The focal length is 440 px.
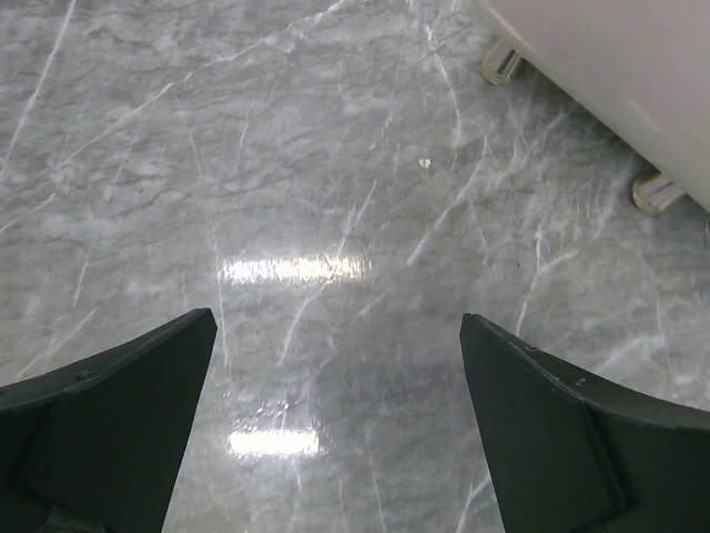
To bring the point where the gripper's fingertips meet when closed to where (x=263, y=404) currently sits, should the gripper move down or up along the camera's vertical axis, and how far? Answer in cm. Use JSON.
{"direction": "down", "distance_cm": 6.8}

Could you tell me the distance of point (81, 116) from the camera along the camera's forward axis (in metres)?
0.287

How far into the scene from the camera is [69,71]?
0.948ft

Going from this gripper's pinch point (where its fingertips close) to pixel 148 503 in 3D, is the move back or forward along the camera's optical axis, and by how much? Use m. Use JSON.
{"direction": "back", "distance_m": 0.045}

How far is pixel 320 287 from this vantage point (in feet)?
0.912

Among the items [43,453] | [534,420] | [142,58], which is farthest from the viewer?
[142,58]

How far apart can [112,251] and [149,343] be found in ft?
0.671

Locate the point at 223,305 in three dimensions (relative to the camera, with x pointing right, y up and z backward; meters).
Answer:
(-0.083, -0.023, -0.278)

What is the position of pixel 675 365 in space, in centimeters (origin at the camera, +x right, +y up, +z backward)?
(20.3, -6.1, -27.2)

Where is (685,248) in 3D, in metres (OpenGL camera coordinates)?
(0.213, 0.014, -0.276)

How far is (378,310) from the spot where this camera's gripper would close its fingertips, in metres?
0.129

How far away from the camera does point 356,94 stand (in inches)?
11.24

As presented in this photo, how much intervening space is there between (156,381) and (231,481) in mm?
196

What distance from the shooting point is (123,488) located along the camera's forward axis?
0.094 meters

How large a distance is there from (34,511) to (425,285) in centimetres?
23.0

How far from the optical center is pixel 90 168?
28.5 cm

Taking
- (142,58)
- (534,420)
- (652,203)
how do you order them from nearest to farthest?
(534,420) < (652,203) < (142,58)

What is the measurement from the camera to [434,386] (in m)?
0.273

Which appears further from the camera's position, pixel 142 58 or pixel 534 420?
pixel 142 58

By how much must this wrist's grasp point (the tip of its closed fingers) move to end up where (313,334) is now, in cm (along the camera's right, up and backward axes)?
(-2.0, -2.4, -12.7)

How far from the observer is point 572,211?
0.915 feet

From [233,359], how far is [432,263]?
0.140 meters

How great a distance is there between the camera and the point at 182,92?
0.287 m

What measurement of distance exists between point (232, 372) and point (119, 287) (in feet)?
0.303

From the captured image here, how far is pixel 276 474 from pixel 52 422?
22.5 centimetres

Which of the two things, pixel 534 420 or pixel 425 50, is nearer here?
pixel 534 420

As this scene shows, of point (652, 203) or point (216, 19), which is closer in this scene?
point (652, 203)
